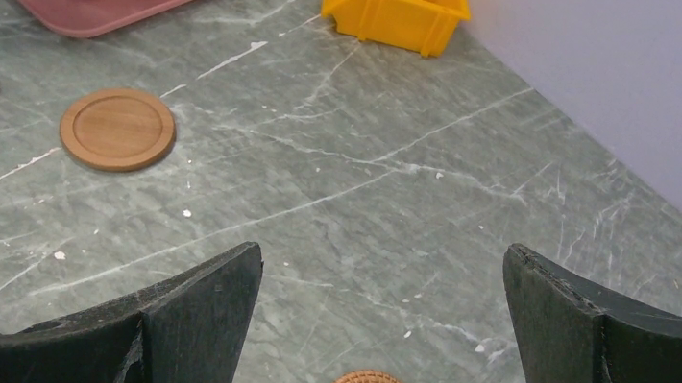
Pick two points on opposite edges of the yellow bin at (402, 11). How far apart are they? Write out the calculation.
Actual span ≈ 18.4 cm
Edges: (322, 14), (470, 14)
Span in the image = 470 - 322 = 148 px
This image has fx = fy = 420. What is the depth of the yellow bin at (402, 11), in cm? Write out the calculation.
Depth = focal length × actual span / span in the image = 420 × 18.4 / 148 = 52.2 cm
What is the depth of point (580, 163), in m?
0.58
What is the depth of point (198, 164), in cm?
39.4
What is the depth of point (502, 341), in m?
0.41
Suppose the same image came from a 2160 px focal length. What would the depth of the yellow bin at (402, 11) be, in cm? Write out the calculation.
Depth = focal length × actual span / span in the image = 2160 × 18.4 / 148 = 268.5 cm
